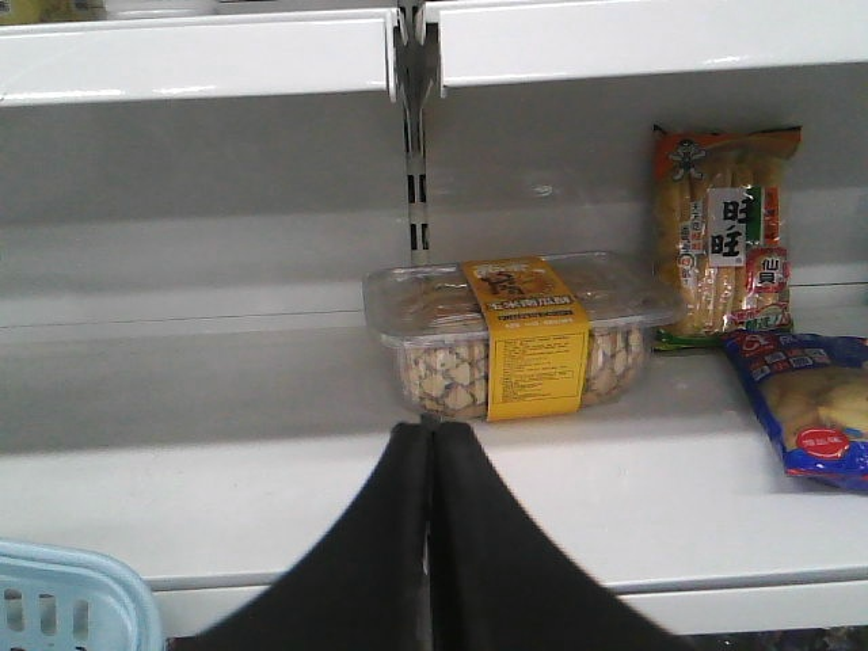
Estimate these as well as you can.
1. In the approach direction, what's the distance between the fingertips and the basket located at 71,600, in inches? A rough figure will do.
about 6 inches
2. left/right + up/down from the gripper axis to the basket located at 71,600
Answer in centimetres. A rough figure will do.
left: 18 centimetres / down: 19 centimetres
